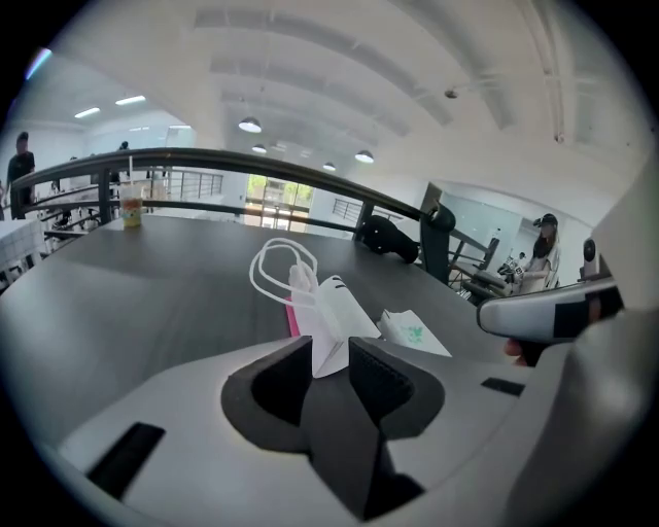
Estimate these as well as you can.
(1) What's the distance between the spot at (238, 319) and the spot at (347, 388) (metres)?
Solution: 0.152 m
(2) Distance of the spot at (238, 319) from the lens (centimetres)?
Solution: 17.6 cm
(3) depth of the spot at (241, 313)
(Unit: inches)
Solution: 7.3 in
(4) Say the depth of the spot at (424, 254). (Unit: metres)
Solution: 0.826 m
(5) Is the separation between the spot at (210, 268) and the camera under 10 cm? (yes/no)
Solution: No
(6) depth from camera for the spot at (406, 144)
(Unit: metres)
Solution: 3.955 m
